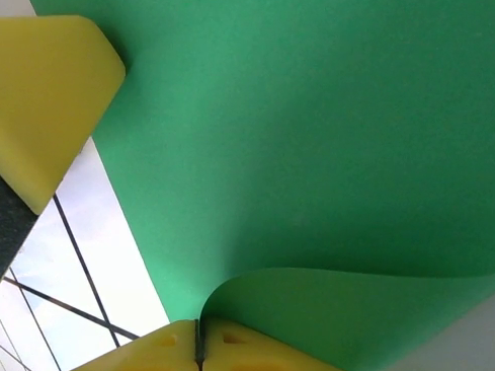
- finger alignment to the paper at x=324, y=98: Right by 1.9cm / up by 5.8cm
- depth to the paper at x=324, y=98: 6.2cm
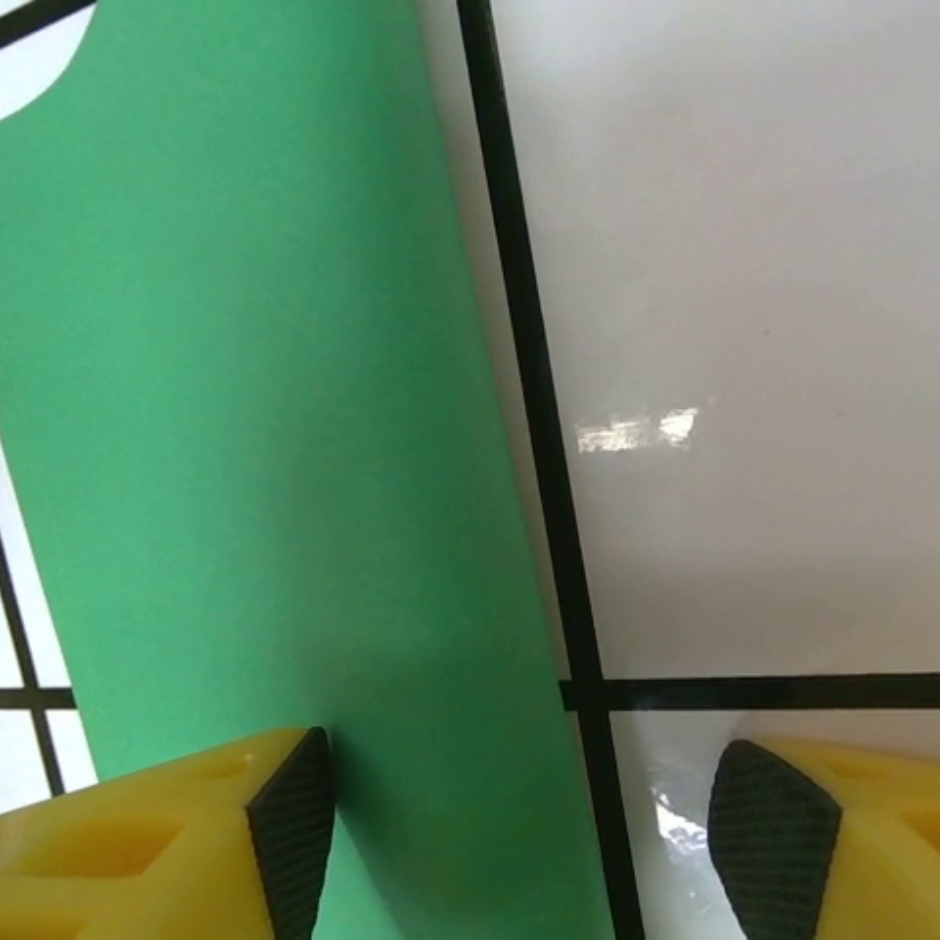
- finger alignment to the paper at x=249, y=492: Left by 3.8cm / up by 2.6cm
- depth to the paper: 10.1cm
